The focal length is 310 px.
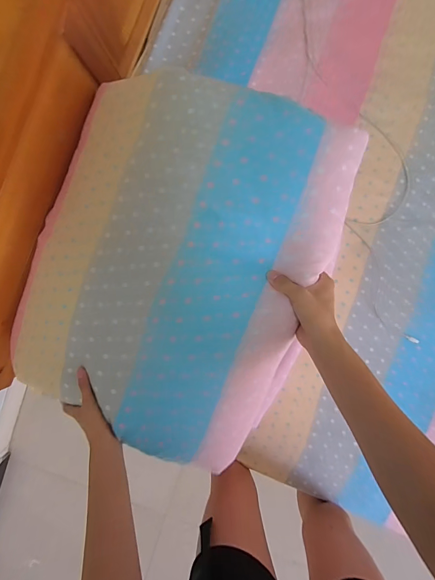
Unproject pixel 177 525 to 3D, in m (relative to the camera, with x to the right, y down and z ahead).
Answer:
(-0.176, 0.939, 1.287)

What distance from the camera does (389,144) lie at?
740 millimetres

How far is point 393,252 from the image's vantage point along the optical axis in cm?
75.8

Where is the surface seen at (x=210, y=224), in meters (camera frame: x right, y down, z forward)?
(-0.013, -0.093, 0.415)

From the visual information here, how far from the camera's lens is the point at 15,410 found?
1.176m

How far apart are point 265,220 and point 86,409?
40.6cm

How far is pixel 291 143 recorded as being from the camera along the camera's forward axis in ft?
1.290

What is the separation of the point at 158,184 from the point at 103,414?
363 mm

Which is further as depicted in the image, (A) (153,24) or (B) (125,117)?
(A) (153,24)

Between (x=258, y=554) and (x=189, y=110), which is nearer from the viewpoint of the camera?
(x=189, y=110)

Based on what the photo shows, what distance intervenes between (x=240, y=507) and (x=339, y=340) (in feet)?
1.649

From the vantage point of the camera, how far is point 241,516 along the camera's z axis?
26.15 inches

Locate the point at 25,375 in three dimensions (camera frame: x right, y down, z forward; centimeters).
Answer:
(-35.1, 15.1, 53.0)

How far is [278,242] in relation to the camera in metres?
0.417

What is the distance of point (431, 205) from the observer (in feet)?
2.467

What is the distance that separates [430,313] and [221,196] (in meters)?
0.617

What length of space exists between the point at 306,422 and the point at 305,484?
0.576 feet

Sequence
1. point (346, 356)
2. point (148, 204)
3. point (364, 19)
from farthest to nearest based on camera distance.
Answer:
point (364, 19), point (148, 204), point (346, 356)

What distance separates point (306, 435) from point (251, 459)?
150 millimetres

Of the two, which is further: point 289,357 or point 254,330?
point 289,357

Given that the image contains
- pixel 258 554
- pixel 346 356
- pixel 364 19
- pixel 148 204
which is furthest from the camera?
pixel 364 19

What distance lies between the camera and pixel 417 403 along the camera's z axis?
0.791 metres

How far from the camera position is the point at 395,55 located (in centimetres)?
73.1
